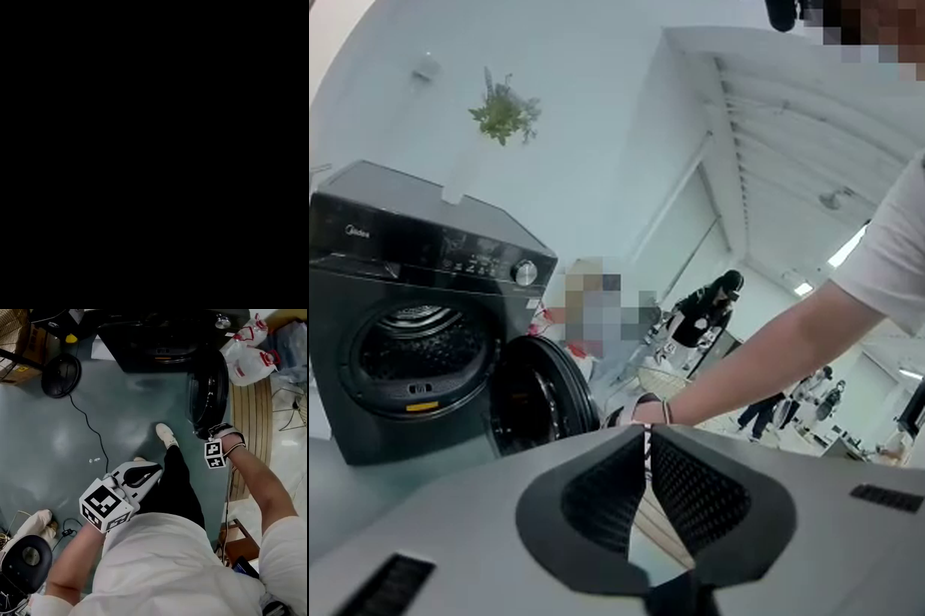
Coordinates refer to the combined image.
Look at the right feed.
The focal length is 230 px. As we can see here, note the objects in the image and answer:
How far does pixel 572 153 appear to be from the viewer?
1.20 meters

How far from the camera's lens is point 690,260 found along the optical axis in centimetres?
351.9

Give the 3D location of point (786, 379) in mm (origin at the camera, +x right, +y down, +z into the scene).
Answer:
(261, 112, 284)

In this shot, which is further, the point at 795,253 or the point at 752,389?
the point at 795,253

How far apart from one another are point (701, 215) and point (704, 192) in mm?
362

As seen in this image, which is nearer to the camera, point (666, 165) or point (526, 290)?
point (526, 290)

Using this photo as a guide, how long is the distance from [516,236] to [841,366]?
6.61 meters

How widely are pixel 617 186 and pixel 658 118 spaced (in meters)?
0.62

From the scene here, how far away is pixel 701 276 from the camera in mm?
4415

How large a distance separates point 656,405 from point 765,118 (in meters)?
2.42

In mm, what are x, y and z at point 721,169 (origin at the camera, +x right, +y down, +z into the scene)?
(1278, -1775, 2442)

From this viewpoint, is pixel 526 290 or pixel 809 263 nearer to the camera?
pixel 526 290

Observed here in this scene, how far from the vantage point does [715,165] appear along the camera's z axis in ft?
7.75

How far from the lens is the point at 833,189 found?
4.918ft

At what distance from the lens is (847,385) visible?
3.56 metres

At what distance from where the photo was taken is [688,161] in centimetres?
196.2

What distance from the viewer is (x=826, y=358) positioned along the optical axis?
0.851 ft
